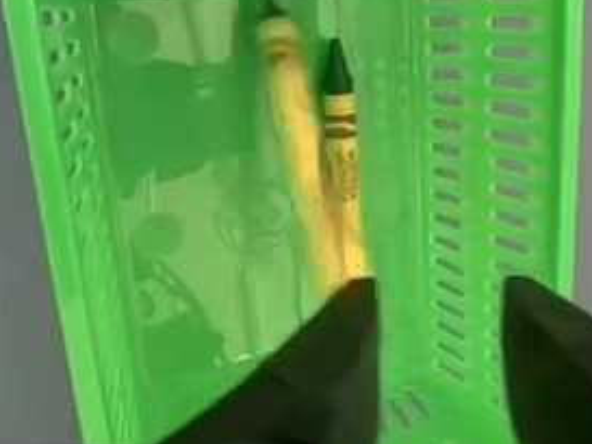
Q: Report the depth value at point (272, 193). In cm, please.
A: Close to 19.2cm.
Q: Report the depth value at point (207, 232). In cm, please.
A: Close to 18.9cm.
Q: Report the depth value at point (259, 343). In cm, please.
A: Close to 20.2cm.
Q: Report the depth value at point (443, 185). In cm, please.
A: Close to 19.5cm.
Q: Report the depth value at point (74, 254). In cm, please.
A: Close to 12.6cm.
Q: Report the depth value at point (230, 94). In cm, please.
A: Close to 18.2cm.
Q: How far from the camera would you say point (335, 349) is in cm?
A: Roughly 8.0cm from the viewpoint.
